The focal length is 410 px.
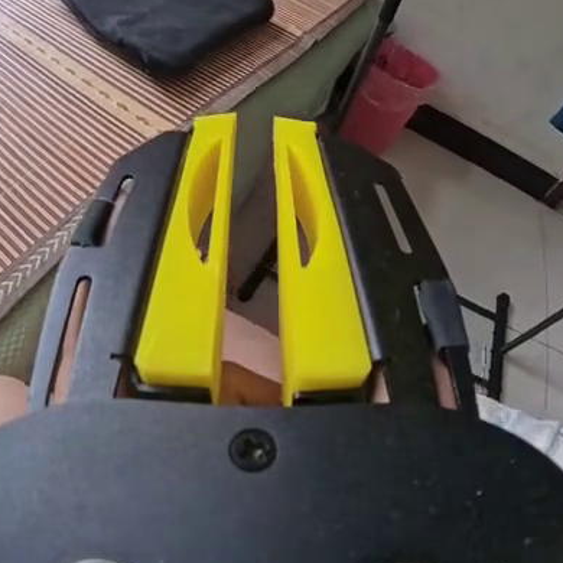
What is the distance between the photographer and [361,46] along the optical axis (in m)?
1.131

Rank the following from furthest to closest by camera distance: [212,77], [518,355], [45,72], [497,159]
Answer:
[497,159], [518,355], [212,77], [45,72]

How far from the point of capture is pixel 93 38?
65.5 centimetres

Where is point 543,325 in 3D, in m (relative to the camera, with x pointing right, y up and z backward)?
(0.813, -0.192, -1.171)

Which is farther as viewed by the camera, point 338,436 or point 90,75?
point 90,75

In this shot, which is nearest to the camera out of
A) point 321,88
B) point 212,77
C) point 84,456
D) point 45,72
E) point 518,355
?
point 84,456

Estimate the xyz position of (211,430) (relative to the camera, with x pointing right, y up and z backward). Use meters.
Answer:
(-0.010, -0.022, -0.059)

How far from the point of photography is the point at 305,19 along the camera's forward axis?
0.924m

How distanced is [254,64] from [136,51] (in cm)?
26.7

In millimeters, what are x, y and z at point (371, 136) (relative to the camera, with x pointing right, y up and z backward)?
(388, 591, -1611)

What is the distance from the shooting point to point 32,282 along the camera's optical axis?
44.9cm

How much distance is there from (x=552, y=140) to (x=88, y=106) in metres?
2.057

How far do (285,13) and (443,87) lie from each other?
1.132 meters

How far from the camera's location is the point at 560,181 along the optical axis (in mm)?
1868

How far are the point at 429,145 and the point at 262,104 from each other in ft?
4.874

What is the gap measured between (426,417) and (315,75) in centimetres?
99.2

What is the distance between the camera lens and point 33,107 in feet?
1.804

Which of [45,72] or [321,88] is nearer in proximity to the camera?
[45,72]

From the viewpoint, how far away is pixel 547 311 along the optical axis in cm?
160.3

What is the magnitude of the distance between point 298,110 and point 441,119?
134.4 cm

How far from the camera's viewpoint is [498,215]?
182.5 centimetres

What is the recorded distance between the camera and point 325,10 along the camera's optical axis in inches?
38.61

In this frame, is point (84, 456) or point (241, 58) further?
point (241, 58)
